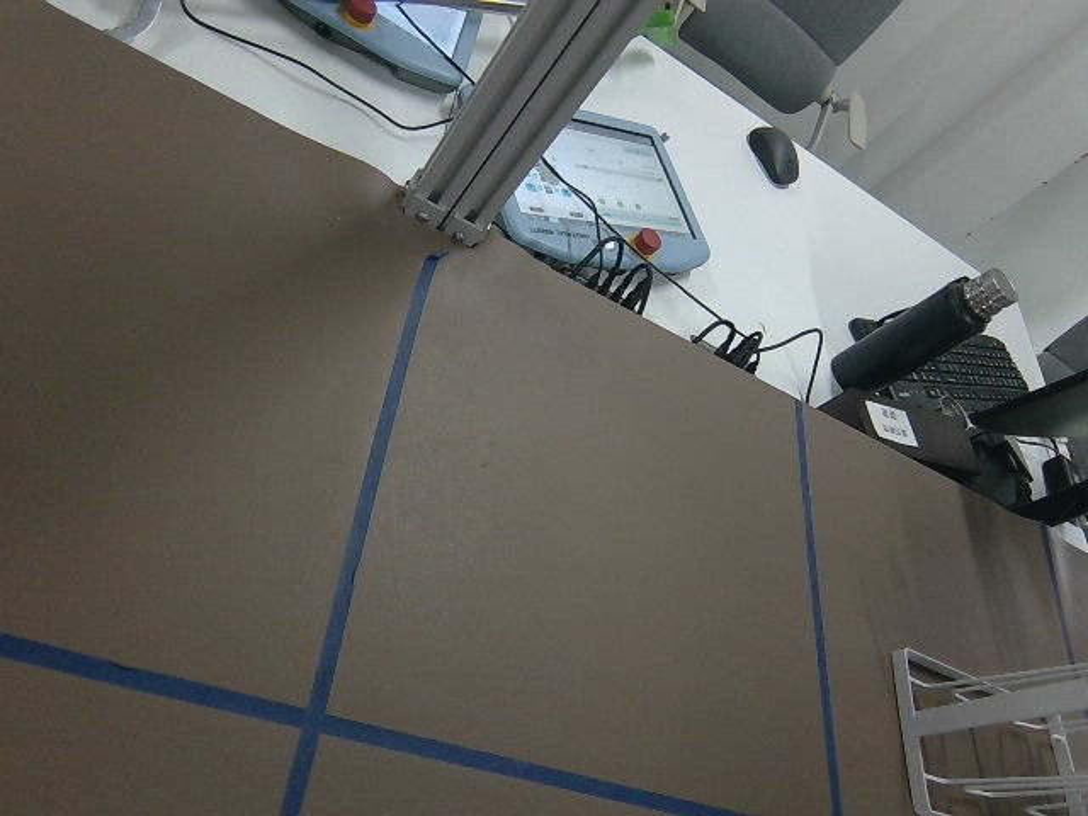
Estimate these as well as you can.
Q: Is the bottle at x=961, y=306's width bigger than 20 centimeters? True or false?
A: False
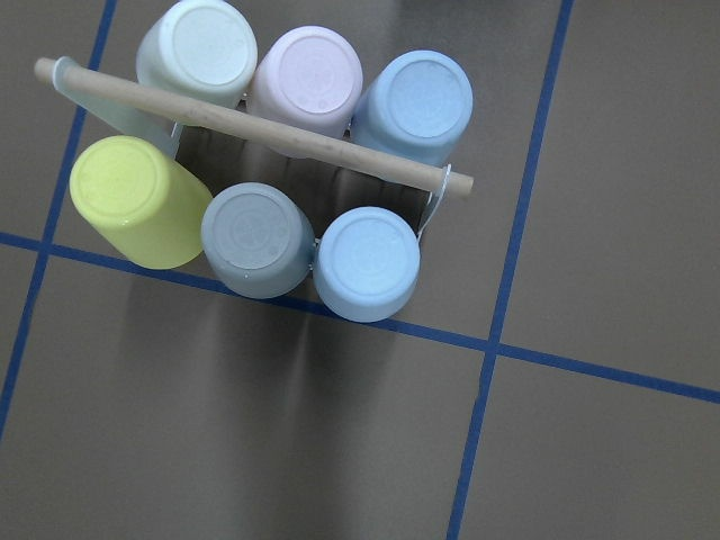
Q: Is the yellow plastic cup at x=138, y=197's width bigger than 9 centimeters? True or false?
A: False
